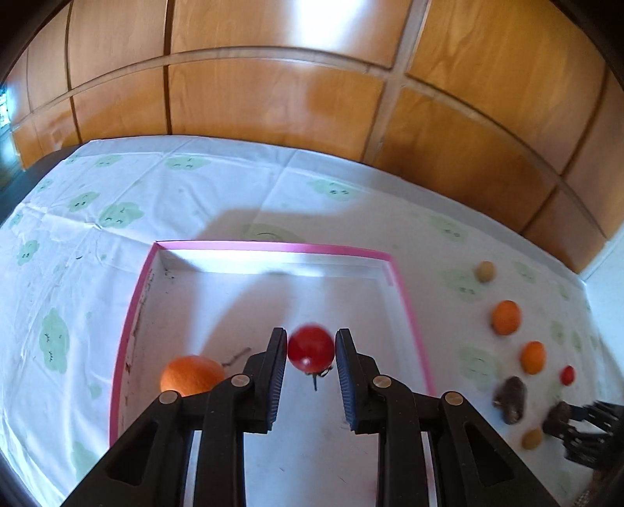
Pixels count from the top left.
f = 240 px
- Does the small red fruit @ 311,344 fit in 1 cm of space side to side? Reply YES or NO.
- NO
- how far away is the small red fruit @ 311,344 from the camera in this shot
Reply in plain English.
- I'd say 10.5 cm.
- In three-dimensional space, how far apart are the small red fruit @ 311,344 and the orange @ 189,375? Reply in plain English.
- They're about 6.0 cm apart.
